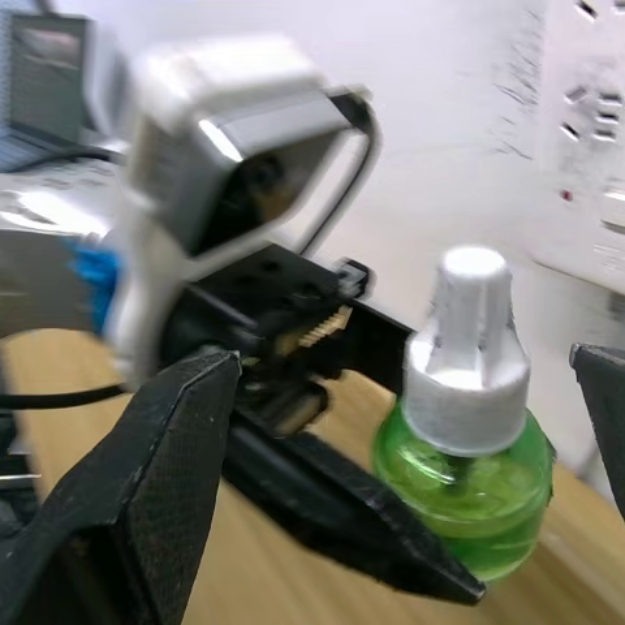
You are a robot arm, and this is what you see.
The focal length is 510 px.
Operator: Is the white cap @ (466, 363) over 0.05 m wide?
Robot: No.
Operator: To move the green bottle @ (461, 449) onto the spot where the white cap @ (466, 363) is, which way and how far in camera left/right, up/down and forward/back?
Robot: 0.000 m right, then 0.019 m up, then 0.005 m back.
